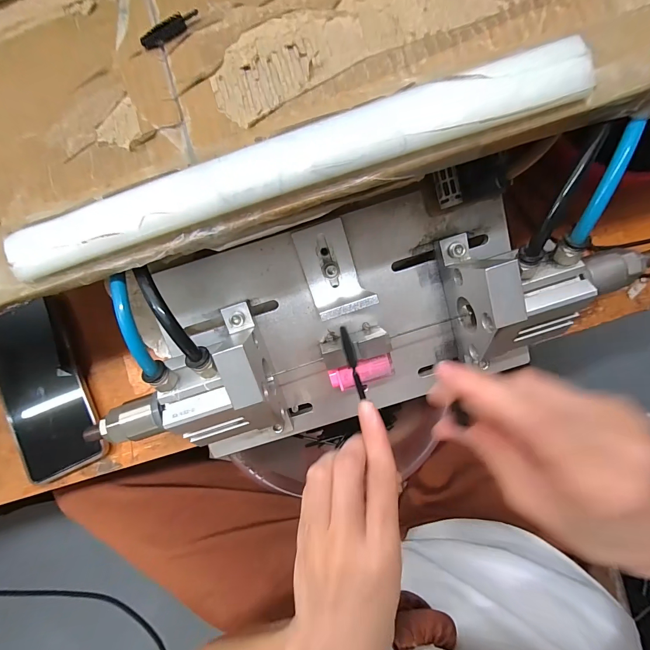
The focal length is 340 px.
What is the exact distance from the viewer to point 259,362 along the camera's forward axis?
22.6 cm

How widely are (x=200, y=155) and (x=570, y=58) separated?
0.18 metres

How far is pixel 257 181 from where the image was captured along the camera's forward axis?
0.16m

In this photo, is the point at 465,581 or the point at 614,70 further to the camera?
the point at 465,581

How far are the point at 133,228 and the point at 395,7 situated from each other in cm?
17.4

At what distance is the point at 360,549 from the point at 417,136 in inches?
8.10

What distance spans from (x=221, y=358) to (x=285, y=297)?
81 mm

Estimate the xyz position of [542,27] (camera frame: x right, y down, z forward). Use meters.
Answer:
(0.106, -0.145, 0.172)

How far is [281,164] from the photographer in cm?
16.1

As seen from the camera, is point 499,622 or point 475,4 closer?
point 475,4

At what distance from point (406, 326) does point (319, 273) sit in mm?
81

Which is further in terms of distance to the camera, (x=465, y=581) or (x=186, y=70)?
(x=465, y=581)

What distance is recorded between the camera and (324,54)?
7.05 inches

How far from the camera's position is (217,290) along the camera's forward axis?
26.0cm

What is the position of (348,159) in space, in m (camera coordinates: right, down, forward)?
(0.011, -0.078, 0.162)

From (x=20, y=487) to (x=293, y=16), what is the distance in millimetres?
422

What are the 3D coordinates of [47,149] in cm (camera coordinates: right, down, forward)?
(-15.2, -9.6, 18.3)

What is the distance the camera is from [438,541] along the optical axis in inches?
13.62

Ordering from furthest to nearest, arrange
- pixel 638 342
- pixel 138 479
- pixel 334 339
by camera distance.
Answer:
pixel 638 342 > pixel 138 479 > pixel 334 339

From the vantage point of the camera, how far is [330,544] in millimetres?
176

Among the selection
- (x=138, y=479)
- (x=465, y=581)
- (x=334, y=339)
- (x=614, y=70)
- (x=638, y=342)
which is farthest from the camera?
(x=638, y=342)

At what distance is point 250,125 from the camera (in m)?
0.18

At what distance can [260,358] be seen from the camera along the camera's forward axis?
23.1 centimetres
